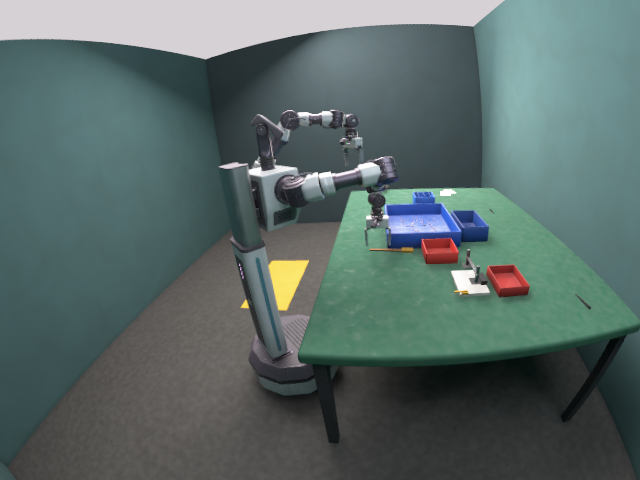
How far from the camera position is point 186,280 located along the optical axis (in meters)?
2.89

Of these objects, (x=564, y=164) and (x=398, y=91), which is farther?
(x=398, y=91)

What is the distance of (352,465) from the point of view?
41.20 inches

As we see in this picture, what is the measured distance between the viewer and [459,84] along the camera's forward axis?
290.7 centimetres

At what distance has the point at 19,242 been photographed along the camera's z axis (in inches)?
45.89

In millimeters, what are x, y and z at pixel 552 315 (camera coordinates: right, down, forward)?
(869, 282, 800)

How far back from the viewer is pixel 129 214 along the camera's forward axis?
2274 mm

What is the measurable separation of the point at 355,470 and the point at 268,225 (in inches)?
47.39

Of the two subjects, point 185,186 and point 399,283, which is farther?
point 185,186

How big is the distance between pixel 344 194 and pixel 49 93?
350.8 centimetres

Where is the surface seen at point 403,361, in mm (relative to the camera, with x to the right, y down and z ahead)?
(256, 373, 802)

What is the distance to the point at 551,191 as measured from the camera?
1.70m

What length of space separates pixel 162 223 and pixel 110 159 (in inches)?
36.74

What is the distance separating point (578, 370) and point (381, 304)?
59.72 inches

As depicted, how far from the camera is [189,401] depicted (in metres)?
1.45

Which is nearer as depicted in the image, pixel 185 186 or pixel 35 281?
pixel 35 281

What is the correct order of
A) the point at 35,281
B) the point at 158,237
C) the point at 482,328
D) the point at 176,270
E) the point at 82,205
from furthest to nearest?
the point at 176,270 → the point at 158,237 → the point at 82,205 → the point at 35,281 → the point at 482,328

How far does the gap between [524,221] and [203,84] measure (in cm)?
400.3

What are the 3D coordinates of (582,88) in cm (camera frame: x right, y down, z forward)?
(165.0, -95.3, 107.7)

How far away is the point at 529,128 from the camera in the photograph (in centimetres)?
190.8

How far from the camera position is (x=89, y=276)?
1.79 meters

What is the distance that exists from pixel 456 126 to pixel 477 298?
293.0 centimetres

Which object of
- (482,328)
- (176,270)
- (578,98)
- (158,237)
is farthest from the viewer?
(176,270)
